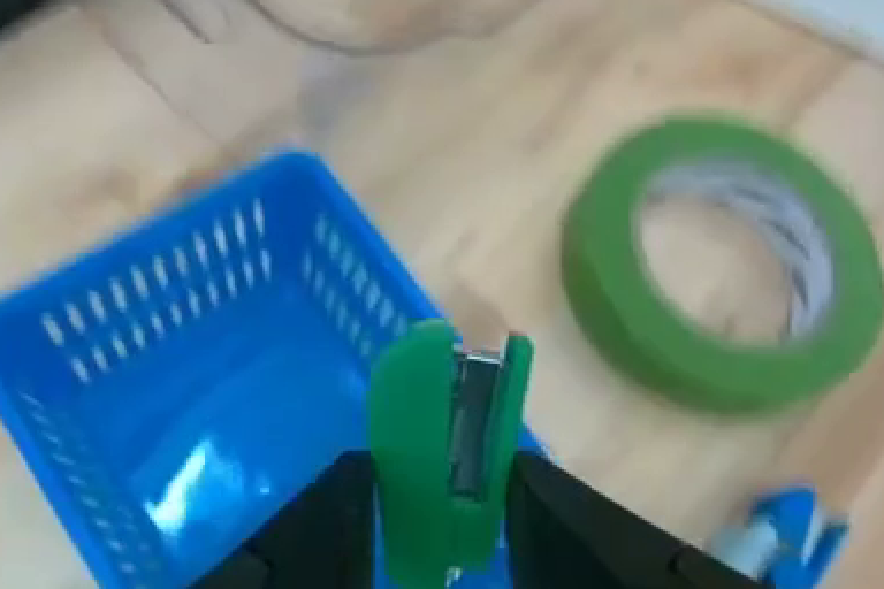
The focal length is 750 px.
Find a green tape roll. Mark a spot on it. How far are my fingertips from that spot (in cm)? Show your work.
Where the fingertips would meet: at (444, 483), depth ≈ 11.0 cm
Green tape roll: at (721, 376), depth ≈ 25.7 cm
Ahead = object depth − fingertip depth = 25.7 − 11.0 = 14.7 cm
Right of the fingertips ≈ 11.0 cm
Down from the fingertips ≈ -1.1 cm
Straight-line distance = √(ahead² + right² + down²) = √(14.7² + 11.0² + (-1.1)²) = 18.4 cm
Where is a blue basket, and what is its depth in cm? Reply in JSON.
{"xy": [173, 360], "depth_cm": 25.1}
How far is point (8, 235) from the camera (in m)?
0.261
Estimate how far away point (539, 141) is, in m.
0.310
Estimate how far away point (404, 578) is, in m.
0.104
